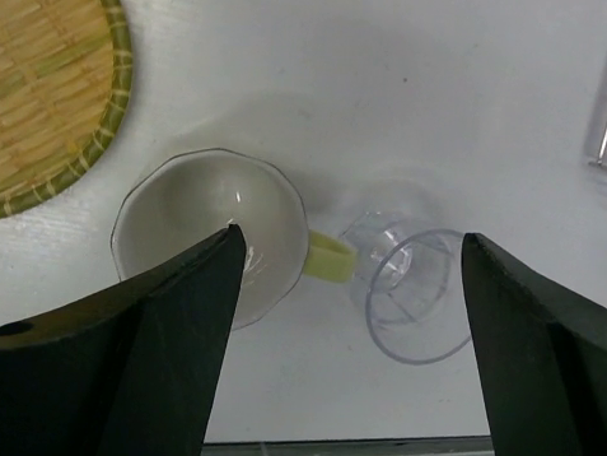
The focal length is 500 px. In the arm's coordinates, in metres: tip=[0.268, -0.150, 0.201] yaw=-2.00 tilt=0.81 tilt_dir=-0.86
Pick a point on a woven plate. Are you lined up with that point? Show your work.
Woven plate: pixel (48, 51)
Where the gripper would land if lowered straight down: (280, 189)
Offset right in the image ≈ -0.104 m
Offset up in the image ≈ 0.066 m
Image right, in the arm's axes = (cos(yaw), sin(yaw)) = (cos(-2.00), sin(-2.00)) = (-0.416, -0.909)
Image up, in the arm's axes = (-sin(yaw), cos(yaw)) = (0.909, -0.416)
Move = offset right * image right + offset up * image up = -0.104 * (-0.416, -0.909) + 0.066 * (0.909, -0.416) = (0.103, 0.067) m
Target = tip + move = (0.268, -0.150) + (0.103, 0.067) = (0.371, -0.083) m
Distance to move = sqrt(0.103^2 + 0.067^2) = 0.123 m
Lined up (within 0.02 m)? 0.123 >= 0.02, so no
